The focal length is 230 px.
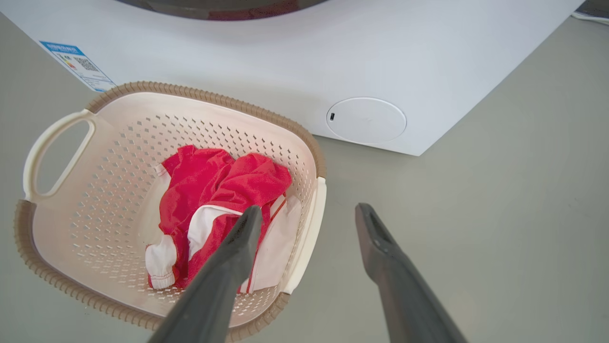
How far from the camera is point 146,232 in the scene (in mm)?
351

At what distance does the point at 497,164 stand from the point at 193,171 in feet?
1.714

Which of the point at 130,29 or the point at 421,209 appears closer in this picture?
the point at 130,29

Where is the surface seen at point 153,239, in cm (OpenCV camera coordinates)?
(-22.6, 7.5, 34.8)

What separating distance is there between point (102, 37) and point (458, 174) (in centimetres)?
56.8

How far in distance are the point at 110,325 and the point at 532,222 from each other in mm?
676

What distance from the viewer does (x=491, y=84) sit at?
0.795ft

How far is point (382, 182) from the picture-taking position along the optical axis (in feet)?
1.311

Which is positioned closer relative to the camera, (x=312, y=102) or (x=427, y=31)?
(x=427, y=31)

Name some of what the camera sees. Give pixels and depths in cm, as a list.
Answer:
- basket (119, 190): 32.7 cm

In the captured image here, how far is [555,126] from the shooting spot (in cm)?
43.7

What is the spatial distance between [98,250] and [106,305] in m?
0.109

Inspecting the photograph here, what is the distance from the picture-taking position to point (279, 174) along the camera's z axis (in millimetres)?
321

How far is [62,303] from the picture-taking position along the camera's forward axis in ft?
1.086

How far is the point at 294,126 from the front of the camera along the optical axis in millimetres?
267

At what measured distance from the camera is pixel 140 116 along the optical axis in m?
0.310

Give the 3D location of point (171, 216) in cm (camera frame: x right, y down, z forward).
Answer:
(-19.3, 3.8, 33.6)
